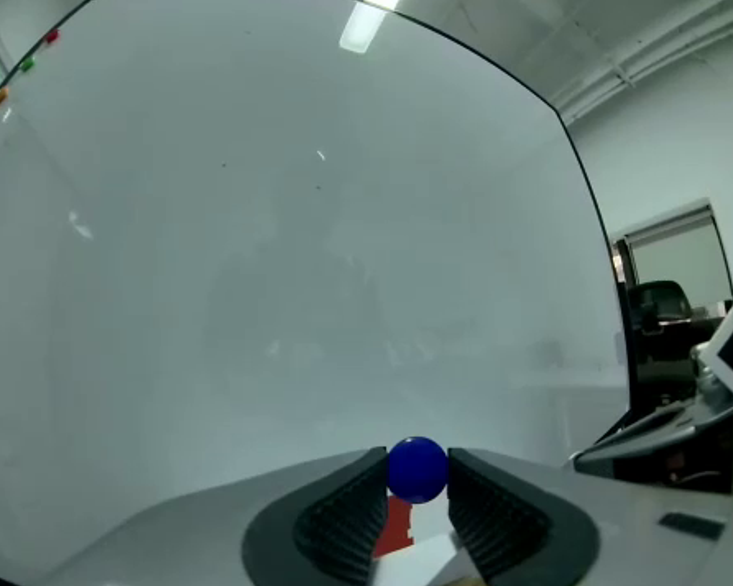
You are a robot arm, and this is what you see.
The surface at (199,427) and the small blue ball at (418,468) differ in depth, and the closer of them is the small blue ball at (418,468).
Comparing the surface at (400,161) and the surface at (207,384), the smaller distance from the camera belongs to the surface at (207,384).
Measured point to point, the surface at (421,140) and the small blue ball at (418,468) are 328mm apart.
